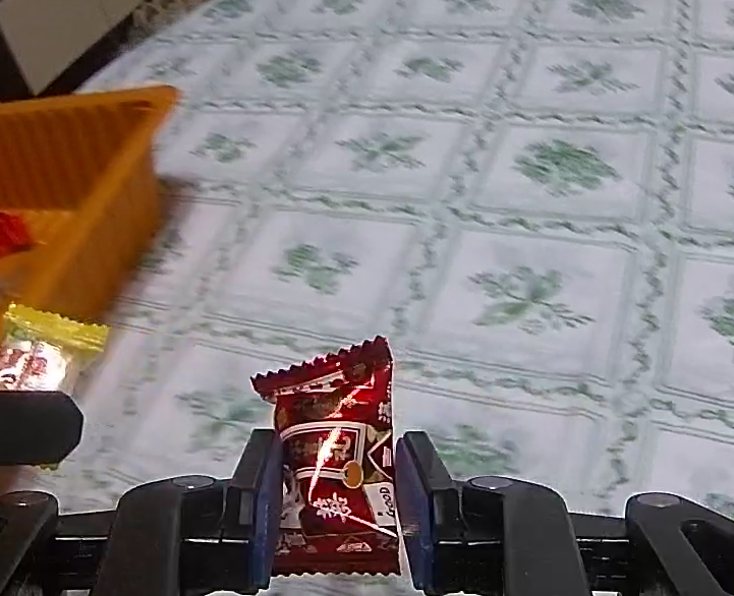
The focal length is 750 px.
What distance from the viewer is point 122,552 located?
0.077 metres

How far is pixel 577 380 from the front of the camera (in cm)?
27.9

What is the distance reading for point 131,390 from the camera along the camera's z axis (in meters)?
0.323

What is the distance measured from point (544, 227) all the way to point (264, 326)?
0.133 metres

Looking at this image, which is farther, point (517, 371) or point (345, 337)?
point (345, 337)

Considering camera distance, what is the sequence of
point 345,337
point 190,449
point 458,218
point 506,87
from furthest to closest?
point 506,87
point 458,218
point 345,337
point 190,449

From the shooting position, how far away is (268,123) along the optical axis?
1.474 feet

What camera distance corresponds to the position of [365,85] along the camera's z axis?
0.453m

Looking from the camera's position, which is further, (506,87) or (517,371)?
(506,87)

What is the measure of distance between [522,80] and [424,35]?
3.66 inches

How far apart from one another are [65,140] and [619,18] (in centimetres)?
35.1

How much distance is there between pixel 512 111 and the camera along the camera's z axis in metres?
0.406

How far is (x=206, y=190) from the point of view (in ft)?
1.349

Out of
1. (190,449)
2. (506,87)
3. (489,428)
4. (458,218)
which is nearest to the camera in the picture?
(489,428)

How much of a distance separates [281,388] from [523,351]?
16.2 centimetres

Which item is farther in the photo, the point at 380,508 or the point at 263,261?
the point at 263,261

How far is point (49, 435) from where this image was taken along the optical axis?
181mm

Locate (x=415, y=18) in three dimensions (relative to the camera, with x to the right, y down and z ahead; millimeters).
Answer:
(35, -192, 501)

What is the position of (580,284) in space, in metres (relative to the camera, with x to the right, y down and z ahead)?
(0.089, -0.005, 0.311)

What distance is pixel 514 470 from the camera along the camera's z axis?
0.259 metres

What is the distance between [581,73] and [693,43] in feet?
0.259

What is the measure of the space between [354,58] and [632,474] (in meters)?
0.337

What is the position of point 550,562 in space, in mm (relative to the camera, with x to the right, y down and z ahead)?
(20, 29, 78)
